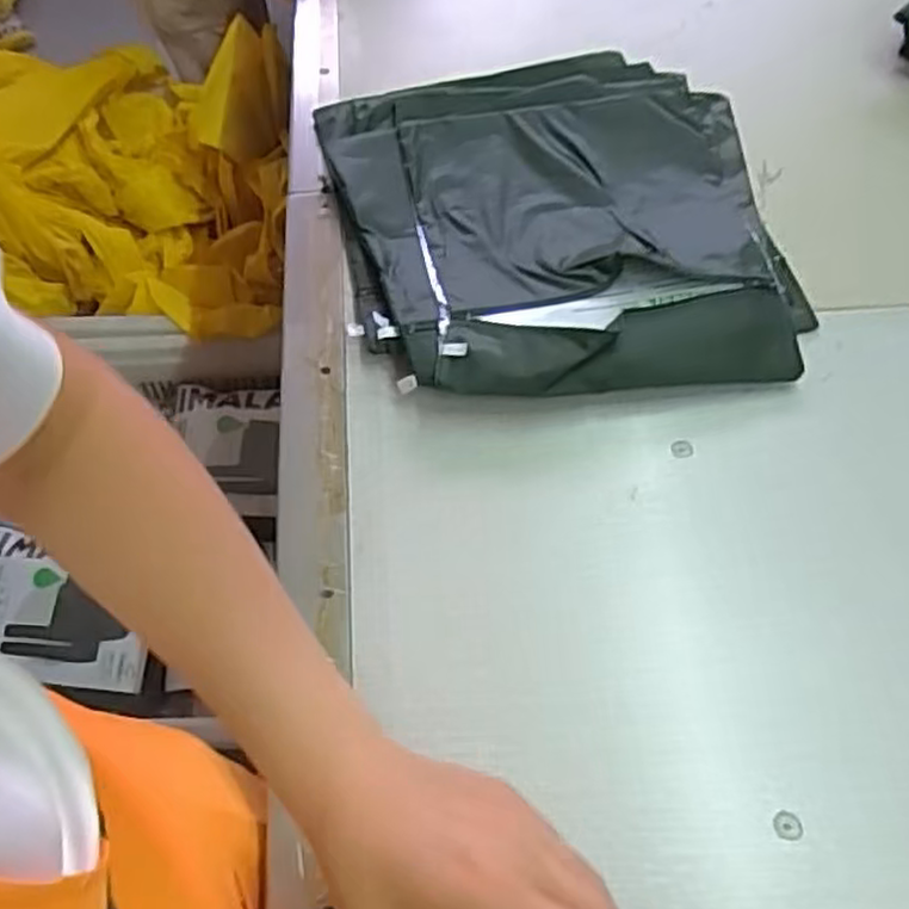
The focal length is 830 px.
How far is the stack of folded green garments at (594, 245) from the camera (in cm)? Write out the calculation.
Edge pixels: (347, 261), (788, 264)
Physical size ≈ 36.6 cm
Apparent size = √((788 - 347)² + (264 - 261)²) = 441 px
Distance from the camera = focal length × physical size / apparent size = 830 × 36.6 / 441 = 68.9 cm
